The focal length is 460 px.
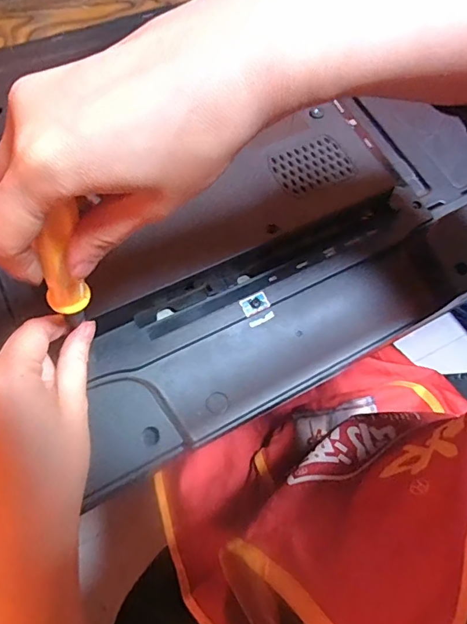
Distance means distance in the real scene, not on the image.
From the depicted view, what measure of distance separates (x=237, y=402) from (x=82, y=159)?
207 mm

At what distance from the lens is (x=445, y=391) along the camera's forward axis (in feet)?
1.86

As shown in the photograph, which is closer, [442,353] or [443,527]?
[443,527]

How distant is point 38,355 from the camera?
0.22m

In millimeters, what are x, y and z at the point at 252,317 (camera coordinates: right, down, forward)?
(14, 3, 328)

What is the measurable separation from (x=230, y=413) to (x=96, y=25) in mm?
447

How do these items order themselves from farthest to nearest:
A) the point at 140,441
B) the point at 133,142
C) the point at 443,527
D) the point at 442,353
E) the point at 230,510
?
the point at 442,353 > the point at 230,510 > the point at 140,441 > the point at 443,527 > the point at 133,142

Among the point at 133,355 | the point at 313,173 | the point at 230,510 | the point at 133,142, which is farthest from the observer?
the point at 230,510

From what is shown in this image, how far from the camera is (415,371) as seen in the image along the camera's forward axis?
599 millimetres

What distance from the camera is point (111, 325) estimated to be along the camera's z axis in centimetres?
31.1

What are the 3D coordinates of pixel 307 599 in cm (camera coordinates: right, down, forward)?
(3.7, 14.2, 23.9)

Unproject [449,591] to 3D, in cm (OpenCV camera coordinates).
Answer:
(8.3, 10.6, 18.4)

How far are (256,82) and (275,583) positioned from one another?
258 millimetres

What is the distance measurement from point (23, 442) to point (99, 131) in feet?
0.46

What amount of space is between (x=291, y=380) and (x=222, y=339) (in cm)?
5.5

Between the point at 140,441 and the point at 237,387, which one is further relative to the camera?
the point at 237,387

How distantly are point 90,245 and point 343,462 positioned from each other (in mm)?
294

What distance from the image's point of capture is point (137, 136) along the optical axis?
0.453 ft

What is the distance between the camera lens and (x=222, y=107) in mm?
139

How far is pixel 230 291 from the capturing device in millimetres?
333

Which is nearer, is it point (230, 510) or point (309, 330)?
point (309, 330)

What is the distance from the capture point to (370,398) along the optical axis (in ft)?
1.83

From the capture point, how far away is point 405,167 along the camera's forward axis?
1.285 feet
